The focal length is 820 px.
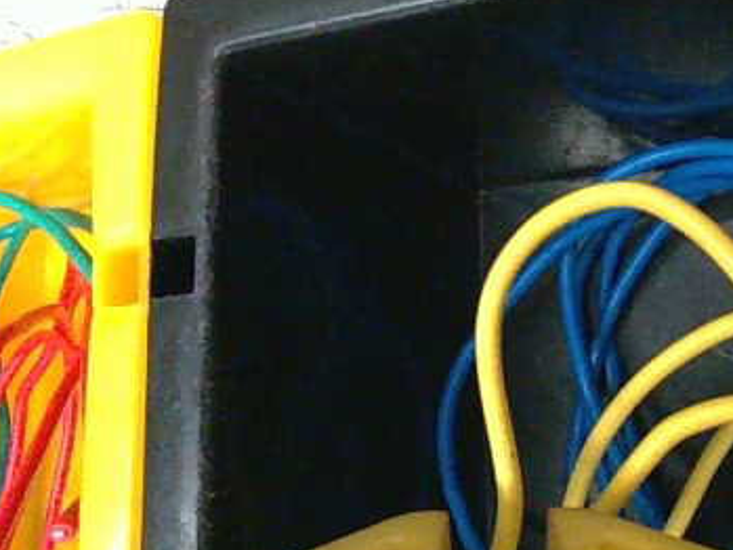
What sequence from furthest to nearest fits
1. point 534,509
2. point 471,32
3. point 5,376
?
point 5,376
point 534,509
point 471,32

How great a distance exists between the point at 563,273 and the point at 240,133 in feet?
0.203

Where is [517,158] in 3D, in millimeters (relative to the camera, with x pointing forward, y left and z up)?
(139, -26, 20)

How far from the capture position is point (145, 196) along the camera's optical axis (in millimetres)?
103

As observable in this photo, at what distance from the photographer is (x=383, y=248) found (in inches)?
5.09

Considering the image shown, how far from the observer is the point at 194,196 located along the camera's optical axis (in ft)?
0.324

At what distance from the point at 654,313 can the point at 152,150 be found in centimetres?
8.8

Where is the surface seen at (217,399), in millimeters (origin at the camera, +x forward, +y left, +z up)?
(96, 16, -14)

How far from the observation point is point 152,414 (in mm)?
99

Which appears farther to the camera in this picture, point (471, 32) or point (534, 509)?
point (534, 509)

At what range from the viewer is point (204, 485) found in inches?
3.71

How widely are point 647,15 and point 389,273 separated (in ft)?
0.199

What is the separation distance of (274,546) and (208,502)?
13 millimetres

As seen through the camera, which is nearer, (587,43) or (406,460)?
(587,43)

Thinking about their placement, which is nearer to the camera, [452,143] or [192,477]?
[192,477]

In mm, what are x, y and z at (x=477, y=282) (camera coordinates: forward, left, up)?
(159, -22, -1)

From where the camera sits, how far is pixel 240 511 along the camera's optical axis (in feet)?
0.322

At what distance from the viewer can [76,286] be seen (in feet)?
0.571

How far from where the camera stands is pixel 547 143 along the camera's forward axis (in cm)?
13.0

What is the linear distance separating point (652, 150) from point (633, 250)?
22 mm

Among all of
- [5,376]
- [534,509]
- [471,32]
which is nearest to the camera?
[471,32]

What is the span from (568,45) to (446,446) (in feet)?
0.241

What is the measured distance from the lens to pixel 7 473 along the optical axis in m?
0.200
